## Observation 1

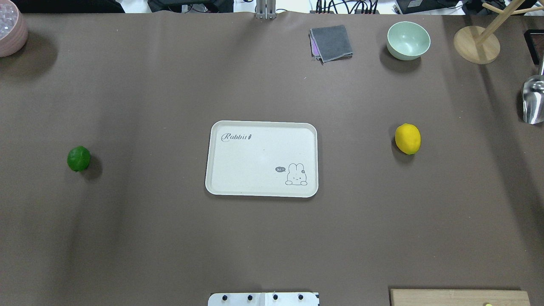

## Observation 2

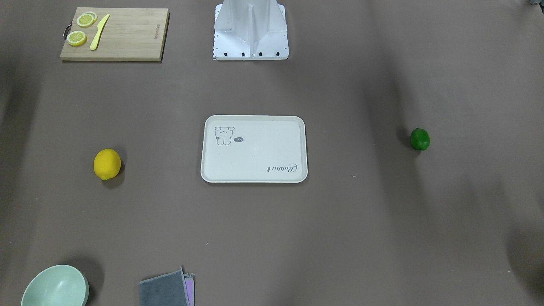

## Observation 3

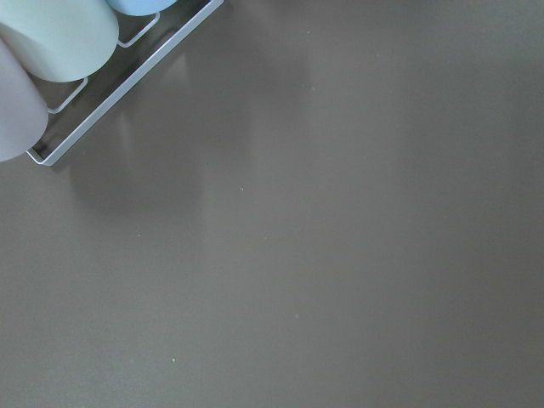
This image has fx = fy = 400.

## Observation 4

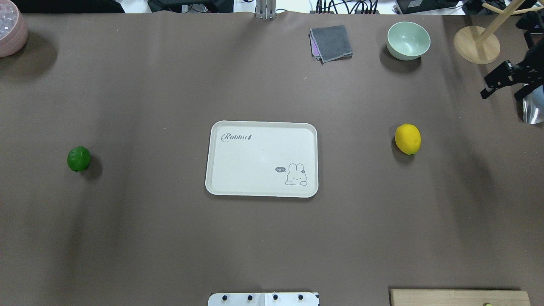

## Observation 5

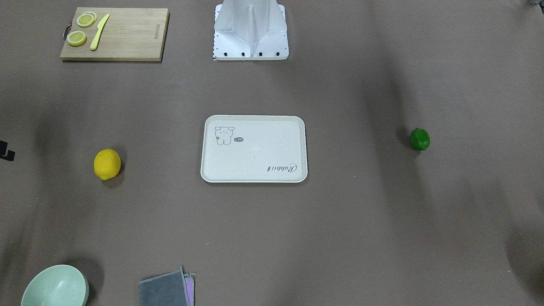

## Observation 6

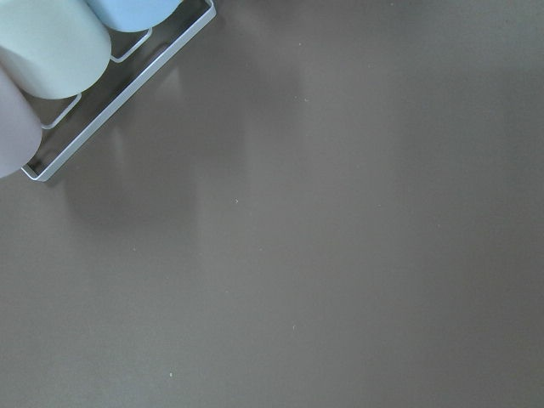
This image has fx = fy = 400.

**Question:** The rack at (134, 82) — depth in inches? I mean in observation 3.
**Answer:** It's about 14.3 inches away.

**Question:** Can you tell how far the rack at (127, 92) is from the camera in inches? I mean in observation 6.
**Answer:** Approximately 14.2 inches.

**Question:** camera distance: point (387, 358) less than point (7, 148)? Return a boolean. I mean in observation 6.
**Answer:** False

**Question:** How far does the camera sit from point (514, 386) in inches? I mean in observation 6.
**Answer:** 13.6 inches from the camera.

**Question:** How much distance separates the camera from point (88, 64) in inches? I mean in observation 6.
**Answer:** Roughly 10.8 inches.

